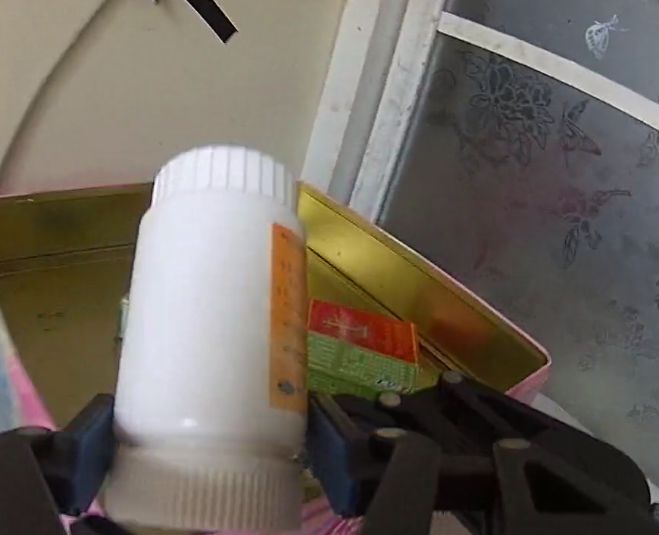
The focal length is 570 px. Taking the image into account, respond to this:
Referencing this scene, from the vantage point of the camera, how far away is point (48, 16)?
34.4 centimetres

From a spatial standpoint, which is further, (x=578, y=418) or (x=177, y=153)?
(x=578, y=418)

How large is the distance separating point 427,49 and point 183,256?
1.769 feet

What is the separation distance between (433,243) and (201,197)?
0.544 m

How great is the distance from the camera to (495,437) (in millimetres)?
163

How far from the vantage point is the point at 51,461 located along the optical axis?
0.302 feet

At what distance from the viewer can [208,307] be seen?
0.389 feet

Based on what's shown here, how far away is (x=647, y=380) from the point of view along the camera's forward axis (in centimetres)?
51.5

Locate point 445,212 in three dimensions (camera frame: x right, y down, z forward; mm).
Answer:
(133, -62, 635)

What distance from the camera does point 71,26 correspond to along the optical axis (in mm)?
363

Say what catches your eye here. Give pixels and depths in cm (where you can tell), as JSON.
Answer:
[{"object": "white bottle", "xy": [211, 318], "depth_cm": 11.7}, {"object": "pink tin", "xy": [45, 258], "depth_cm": 40.9}, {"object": "frosted window", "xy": [640, 135]}]

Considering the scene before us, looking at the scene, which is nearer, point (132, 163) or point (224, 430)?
point (224, 430)

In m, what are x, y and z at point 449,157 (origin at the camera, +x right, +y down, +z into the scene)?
(0.137, -0.121, 0.616)

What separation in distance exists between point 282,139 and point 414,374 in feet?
1.113

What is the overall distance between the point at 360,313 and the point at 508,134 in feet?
0.891

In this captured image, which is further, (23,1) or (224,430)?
(23,1)

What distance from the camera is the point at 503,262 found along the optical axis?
601 millimetres

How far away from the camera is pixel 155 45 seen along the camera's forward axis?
0.431 m
